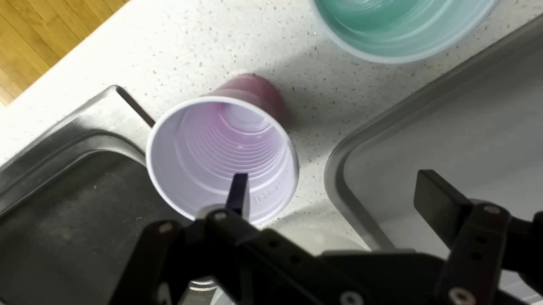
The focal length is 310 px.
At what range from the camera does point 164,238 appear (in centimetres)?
10.1

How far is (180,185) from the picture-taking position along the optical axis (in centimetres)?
20.9

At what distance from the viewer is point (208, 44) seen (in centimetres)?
26.9

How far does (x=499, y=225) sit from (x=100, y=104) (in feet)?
1.045

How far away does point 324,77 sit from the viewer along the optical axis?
276 millimetres

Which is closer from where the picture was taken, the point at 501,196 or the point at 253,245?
the point at 253,245

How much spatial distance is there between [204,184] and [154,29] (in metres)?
0.145

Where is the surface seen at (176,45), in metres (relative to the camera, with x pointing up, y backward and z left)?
(0.091, -0.271, 0.086)

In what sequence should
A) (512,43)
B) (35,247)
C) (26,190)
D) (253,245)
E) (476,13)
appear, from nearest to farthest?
(253,245) → (476,13) → (512,43) → (26,190) → (35,247)

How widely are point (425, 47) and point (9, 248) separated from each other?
0.697m

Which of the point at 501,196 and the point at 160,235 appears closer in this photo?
the point at 160,235

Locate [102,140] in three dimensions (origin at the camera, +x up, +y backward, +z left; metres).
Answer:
(0.008, -0.322, 0.179)

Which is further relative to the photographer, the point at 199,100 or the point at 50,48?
the point at 50,48

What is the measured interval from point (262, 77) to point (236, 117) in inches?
1.85

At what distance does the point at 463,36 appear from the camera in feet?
0.479

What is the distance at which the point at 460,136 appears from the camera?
28.9 cm

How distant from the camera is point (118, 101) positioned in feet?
0.971

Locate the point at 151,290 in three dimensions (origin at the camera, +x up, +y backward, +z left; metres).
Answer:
(-0.036, -0.079, 0.031)

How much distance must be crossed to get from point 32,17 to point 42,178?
1078 mm

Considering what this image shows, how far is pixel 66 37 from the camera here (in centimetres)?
112.1

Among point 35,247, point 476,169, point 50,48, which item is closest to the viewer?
point 476,169

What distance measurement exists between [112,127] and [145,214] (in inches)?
10.37

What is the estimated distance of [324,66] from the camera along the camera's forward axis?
27.1 cm
